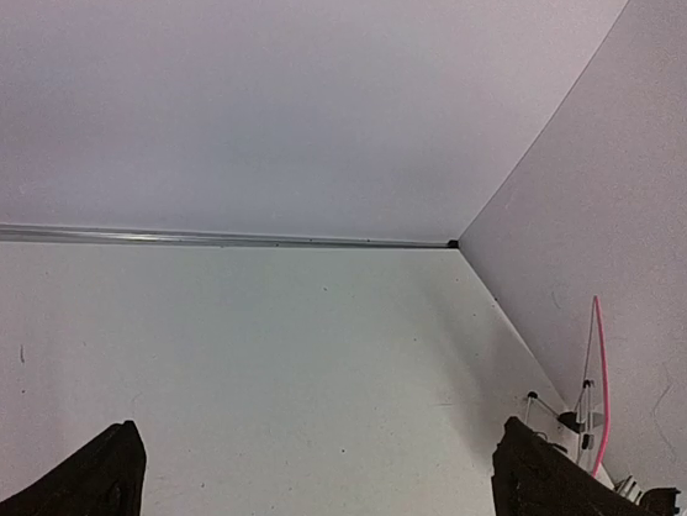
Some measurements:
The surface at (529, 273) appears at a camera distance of 93.6 cm.
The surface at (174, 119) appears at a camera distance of 51.9 cm.
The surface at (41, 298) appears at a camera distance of 44.8 cm.
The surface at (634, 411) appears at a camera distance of 70.9 cm.
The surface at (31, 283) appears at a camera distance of 45.2 cm.
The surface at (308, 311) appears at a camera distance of 67.2 cm.
